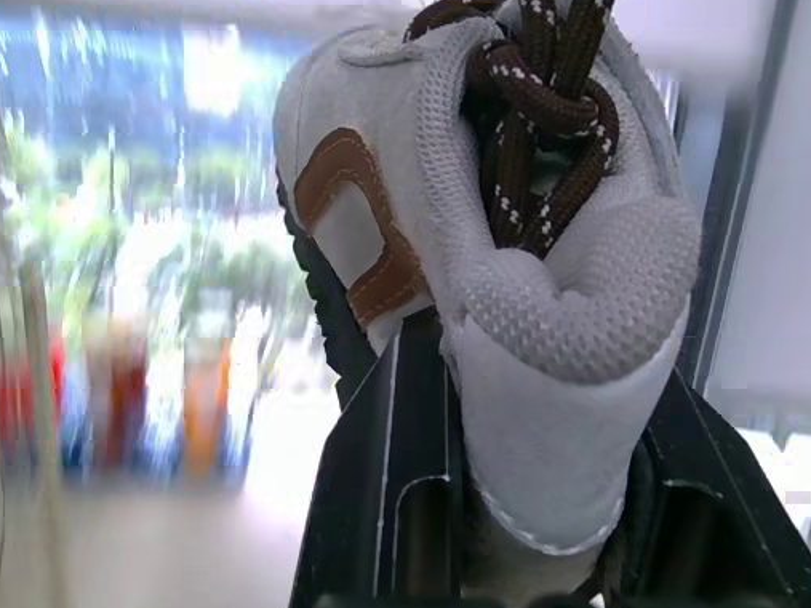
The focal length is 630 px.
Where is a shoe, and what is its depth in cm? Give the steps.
Position in the image: (469, 172)
Endpoints: (437, 3), (581, 571)
Span in pixels = sqrt((581 - 437)^2 + (571 - 3)^2) = 586 px
Physical span ≈ 7.3 cm
Distance = focal length * physical span / span in pixels = 630 * 7.3 / 586 = 7.8 cm
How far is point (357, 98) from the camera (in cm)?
9.4
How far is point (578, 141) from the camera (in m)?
0.072
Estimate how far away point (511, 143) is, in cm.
7.1
